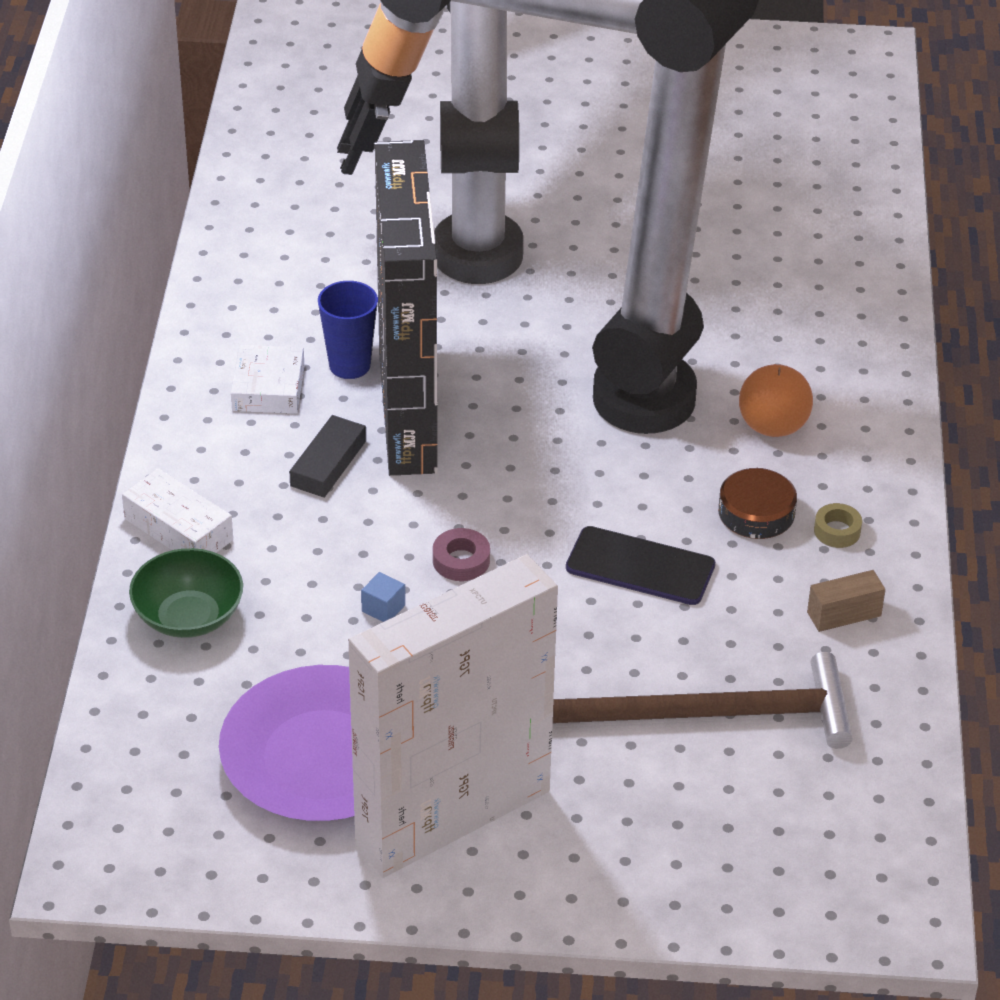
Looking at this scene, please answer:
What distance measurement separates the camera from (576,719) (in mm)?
2816

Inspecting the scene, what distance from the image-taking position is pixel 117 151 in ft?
11.351

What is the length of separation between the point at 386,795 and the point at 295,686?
27.4 cm

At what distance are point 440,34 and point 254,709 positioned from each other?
124.3 centimetres

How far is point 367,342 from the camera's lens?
3.176m

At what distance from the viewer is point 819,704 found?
111.33 inches

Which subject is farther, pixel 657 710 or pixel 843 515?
pixel 843 515

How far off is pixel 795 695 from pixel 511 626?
16.09 inches

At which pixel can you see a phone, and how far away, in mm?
[641, 565], 2984 mm

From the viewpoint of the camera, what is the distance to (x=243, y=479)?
3.084 metres

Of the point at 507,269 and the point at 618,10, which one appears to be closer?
the point at 618,10

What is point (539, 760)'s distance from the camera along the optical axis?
2718 mm

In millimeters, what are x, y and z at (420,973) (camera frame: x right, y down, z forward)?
(-104, 619, 3606)

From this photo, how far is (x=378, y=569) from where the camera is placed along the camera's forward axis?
2986mm

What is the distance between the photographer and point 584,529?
302.3 centimetres

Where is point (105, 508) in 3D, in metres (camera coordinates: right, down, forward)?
(-0.503, 0.011, 3.522)

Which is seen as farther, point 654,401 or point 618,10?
point 654,401

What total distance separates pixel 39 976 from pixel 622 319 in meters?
1.046
